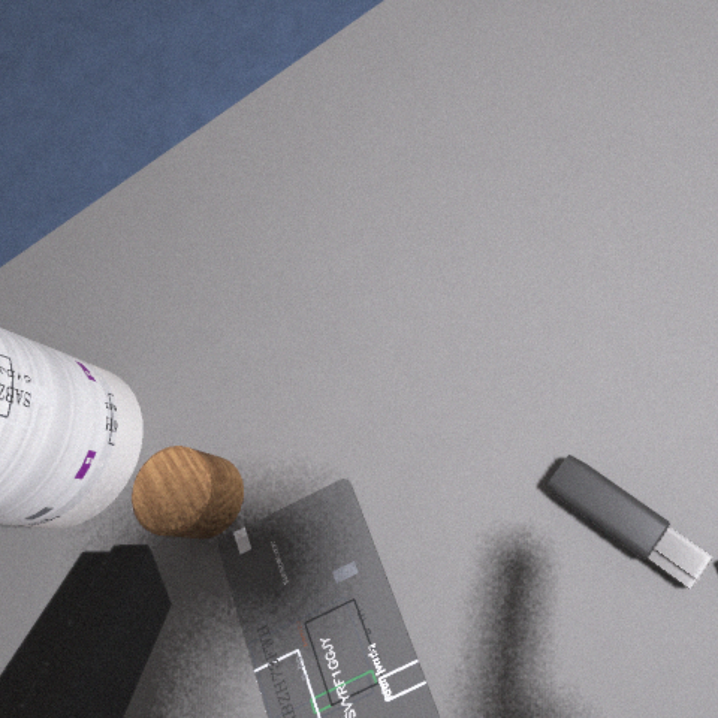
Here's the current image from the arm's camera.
Q: Move the end effector until it points at the card at (x=322, y=614) — how far in each direction, sideways and vertical? I need it in cm.
A: 4.8 cm to the left, 12.3 cm down
Q: What is the projected distance from the fingertips to the cylinder at (x=187, y=494) along the approach direction? I need it in cm.
A: 10.9 cm
Q: Is the surface at (x=295, y=409) found on the right side of the jaws from the camera's view? (yes/no)
A: no
Q: can u tell if the plug at (x=628, y=521) is left or right of gripper
A: right
Q: Along the gripper's pointing direction, would the plug at (x=628, y=521) lie beyond a 20 cm advance? (yes/no)
A: no
